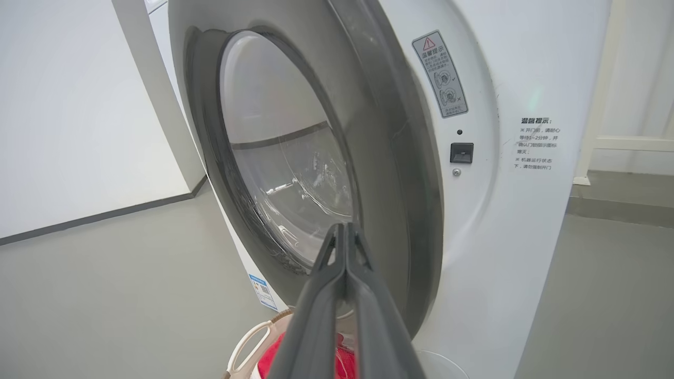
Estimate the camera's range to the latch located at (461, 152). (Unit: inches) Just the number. 10.2
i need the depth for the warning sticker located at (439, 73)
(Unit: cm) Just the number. 24.0
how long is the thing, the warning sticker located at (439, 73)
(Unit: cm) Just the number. 7.9
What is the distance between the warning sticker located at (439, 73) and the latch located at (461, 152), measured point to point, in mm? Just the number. 80
